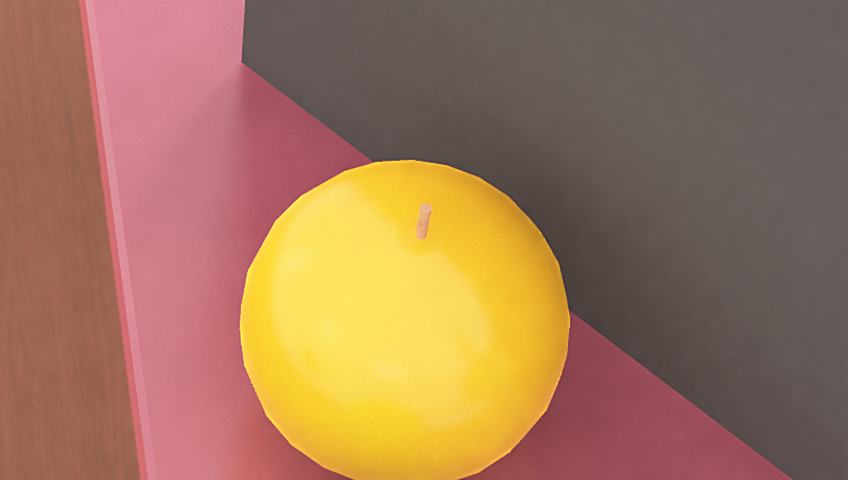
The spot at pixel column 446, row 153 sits 0.567 metres from the camera.
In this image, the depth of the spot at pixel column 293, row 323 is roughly 0.491 metres.
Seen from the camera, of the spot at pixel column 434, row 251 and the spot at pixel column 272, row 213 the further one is the spot at pixel column 272, row 213.
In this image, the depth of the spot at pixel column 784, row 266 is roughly 0.501 metres.
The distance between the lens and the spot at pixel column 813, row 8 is 0.445 metres.
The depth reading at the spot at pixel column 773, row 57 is 0.462 metres.
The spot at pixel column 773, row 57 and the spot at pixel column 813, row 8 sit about 0.020 metres from each other.
